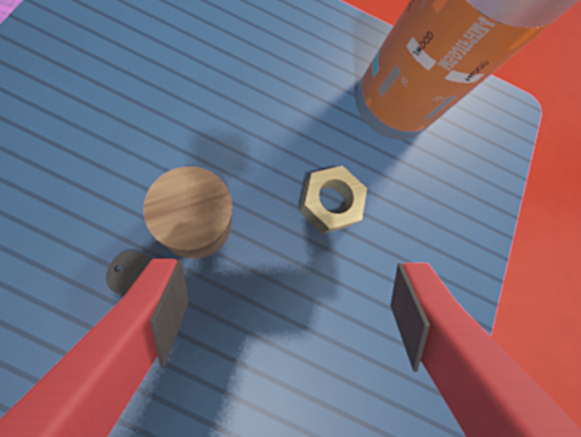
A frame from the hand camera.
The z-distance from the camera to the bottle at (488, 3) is 14.8 cm.
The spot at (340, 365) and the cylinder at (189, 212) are 13.6 cm apart.
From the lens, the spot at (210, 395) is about 21.2 cm away.
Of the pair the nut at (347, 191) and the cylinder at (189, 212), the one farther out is the nut.
